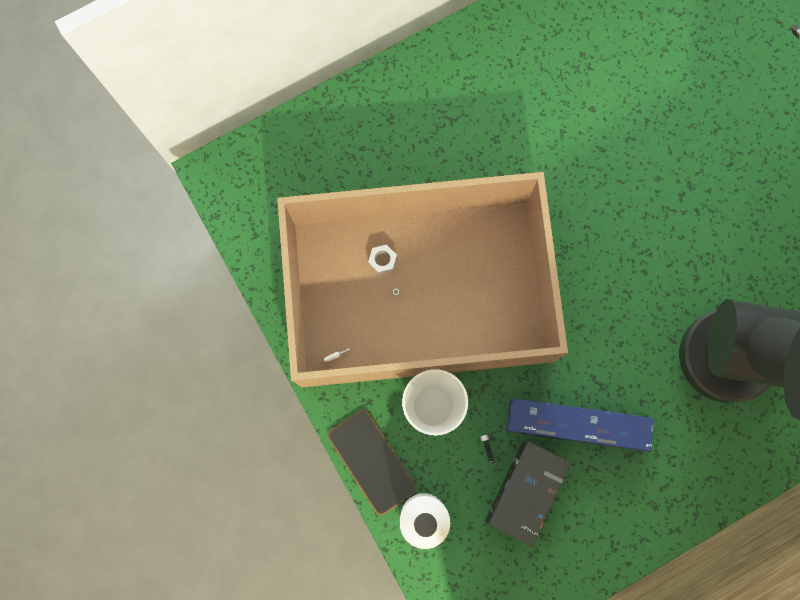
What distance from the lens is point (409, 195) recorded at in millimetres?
1225

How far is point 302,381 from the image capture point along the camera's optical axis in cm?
119.0

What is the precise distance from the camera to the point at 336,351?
4.210 ft

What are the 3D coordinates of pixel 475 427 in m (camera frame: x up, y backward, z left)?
(-0.190, -1.264, -0.112)

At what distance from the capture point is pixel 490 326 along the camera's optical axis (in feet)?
4.225

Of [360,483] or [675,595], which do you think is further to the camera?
[675,595]

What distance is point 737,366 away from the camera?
43.22 inches

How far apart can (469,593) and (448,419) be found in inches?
9.81

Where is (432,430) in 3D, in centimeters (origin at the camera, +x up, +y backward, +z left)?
(-18.3, -119.5, -4.6)

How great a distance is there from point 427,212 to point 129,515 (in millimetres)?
1012

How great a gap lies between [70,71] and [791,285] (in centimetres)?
164.7

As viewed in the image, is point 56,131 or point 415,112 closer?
point 415,112

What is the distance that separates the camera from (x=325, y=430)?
1265 millimetres

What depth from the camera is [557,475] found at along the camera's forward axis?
1.190 metres

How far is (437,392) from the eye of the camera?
1270 mm

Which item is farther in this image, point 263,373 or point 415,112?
point 263,373

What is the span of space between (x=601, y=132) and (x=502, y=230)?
227mm
